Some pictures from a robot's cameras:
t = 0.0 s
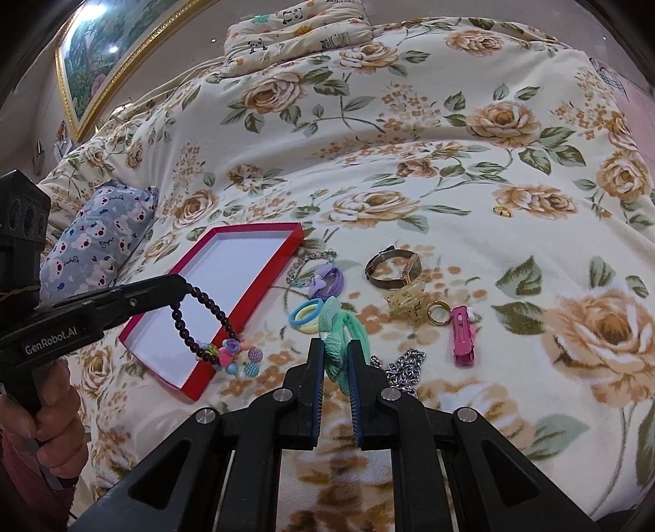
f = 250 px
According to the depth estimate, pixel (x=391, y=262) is 11.3 inches from the camera.
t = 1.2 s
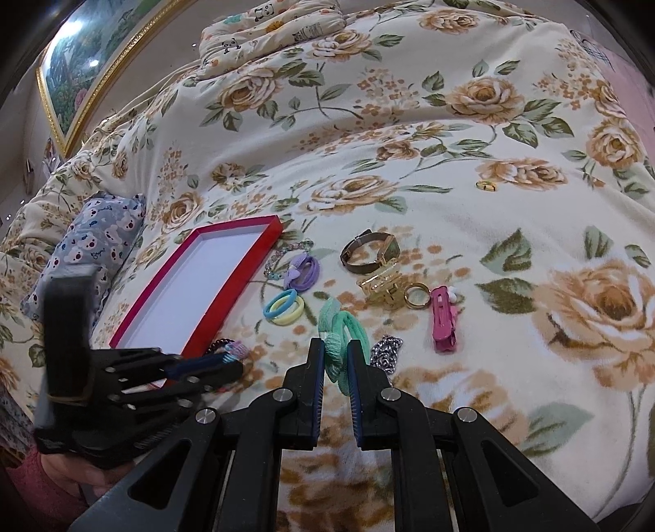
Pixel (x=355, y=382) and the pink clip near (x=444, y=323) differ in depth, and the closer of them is pixel (x=355, y=382).
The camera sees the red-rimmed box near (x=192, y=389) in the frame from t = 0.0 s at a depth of 8.2 inches.
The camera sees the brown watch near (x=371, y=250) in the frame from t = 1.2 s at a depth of 10.6 inches.
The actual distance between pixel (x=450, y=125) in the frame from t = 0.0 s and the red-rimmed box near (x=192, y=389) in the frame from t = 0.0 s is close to 26.0 inches.
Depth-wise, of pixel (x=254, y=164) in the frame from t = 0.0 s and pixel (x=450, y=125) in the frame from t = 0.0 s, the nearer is pixel (x=450, y=125) in the frame from t = 0.0 s.
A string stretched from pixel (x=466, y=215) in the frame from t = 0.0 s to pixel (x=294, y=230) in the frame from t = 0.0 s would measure 9.7 inches.
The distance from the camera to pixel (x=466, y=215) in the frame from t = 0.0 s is 11.9 inches.
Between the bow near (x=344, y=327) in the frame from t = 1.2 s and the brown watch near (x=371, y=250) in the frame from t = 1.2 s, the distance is 6.0 inches.
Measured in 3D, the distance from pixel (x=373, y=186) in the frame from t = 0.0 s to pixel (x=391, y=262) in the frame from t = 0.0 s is 8.4 inches.
